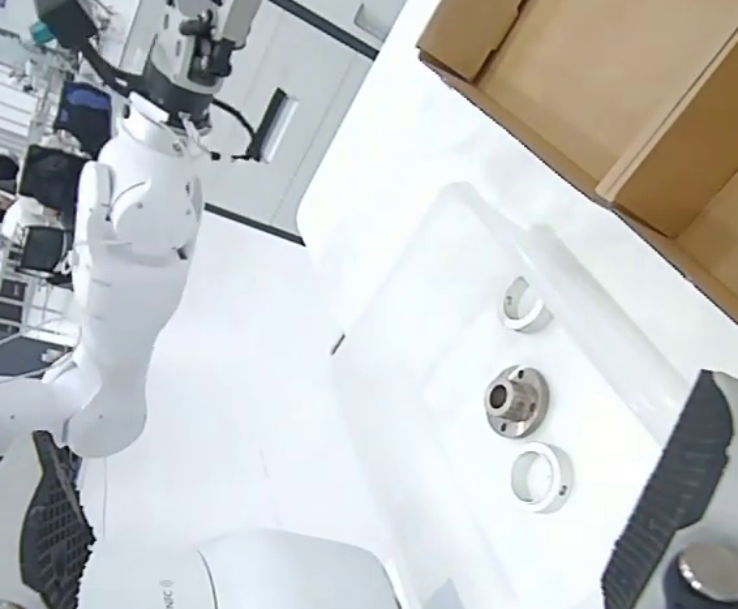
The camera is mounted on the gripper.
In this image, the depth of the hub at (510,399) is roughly 45 centimeters.
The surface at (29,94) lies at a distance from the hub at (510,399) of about 611 centimeters.
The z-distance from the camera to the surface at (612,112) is 48 centimeters.
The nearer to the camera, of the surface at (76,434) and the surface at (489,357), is the surface at (489,357).
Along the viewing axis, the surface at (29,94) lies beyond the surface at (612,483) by 509 centimeters.
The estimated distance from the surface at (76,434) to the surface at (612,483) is 60 centimeters.
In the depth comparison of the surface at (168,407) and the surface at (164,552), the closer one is the surface at (164,552).
